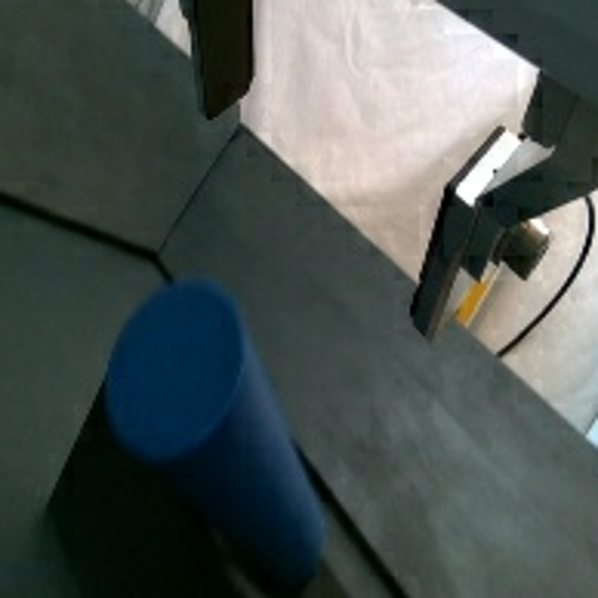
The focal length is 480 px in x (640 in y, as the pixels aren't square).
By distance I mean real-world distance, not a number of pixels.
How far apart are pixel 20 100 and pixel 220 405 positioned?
38.2cm

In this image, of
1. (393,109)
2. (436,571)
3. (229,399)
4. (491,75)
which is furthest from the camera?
(393,109)

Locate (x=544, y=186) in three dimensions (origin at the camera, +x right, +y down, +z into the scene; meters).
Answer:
(0.051, -0.018, 0.101)

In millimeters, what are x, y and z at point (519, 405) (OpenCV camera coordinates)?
(197, 71, 437)

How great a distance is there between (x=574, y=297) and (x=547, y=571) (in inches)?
10.04

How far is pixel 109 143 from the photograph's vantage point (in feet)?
1.57

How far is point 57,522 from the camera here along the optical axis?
0.683ft

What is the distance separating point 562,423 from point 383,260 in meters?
0.21

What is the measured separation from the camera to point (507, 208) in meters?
0.11

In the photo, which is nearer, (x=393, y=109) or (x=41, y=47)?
(x=41, y=47)

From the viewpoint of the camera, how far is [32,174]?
0.41m

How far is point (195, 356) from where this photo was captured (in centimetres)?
13.1

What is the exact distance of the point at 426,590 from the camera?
35.1 centimetres

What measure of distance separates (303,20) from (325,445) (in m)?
0.56

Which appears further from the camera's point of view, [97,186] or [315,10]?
[315,10]

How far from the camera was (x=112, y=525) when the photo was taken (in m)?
0.19

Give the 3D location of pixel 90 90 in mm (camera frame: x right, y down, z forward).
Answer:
(-204, -153, 463)

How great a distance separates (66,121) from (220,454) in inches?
15.64

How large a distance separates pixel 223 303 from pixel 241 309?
0.35 meters

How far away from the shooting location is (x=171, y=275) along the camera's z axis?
513 millimetres

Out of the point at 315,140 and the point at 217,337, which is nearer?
the point at 217,337

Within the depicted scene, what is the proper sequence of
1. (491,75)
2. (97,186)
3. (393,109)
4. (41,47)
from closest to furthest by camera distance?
(41,47)
(97,186)
(491,75)
(393,109)

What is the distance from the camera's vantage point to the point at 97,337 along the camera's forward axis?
1.125 ft
